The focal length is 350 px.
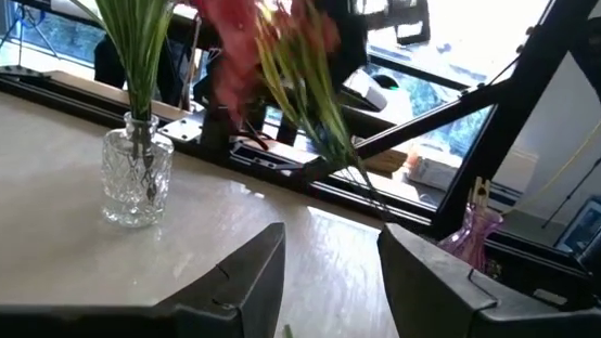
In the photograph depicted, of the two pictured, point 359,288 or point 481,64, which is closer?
point 359,288

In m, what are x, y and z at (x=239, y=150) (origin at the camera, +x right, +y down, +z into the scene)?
(-0.097, -0.030, 0.560)

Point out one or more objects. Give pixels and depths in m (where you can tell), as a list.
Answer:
- small pink vase [473, 234]: 0.392 m
- clear cut-glass vase [137, 180]

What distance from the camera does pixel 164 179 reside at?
0.357 m

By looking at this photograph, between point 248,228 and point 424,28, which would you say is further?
point 248,228

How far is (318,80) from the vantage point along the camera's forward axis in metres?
0.305

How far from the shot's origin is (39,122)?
50.0 cm

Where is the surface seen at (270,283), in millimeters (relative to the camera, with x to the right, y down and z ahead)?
(-6, 25, 75)

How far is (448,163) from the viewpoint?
2.783 metres

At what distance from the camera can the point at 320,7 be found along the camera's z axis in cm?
29.9

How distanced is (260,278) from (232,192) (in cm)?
41.5

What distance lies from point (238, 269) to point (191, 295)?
0.013m

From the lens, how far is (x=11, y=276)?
26.3 cm

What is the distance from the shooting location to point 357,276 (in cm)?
38.1

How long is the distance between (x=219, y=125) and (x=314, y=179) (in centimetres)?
15.9

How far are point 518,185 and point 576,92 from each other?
2.637 ft

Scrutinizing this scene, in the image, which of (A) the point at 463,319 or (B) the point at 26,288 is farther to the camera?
(B) the point at 26,288

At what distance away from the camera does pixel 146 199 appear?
35.3 cm
